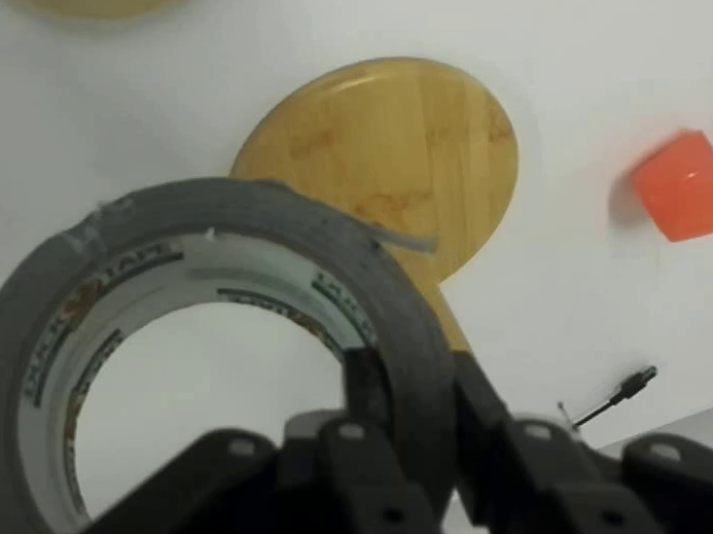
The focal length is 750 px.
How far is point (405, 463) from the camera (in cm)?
15.0
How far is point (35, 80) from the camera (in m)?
0.341
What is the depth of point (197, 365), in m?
0.501
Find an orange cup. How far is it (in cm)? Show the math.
Pixel: (686, 189)
Edges: (662, 147), (710, 233)
Size in pixels = √((710 - 662)² + (233 - 147)²) = 98 px
Real size ≈ 5.6 cm
Depth = focal length × real size / size in pixels = 750 × 5.6 / 98 = 42.9 cm
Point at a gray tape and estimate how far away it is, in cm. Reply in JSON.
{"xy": [198, 241], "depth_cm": 16.4}
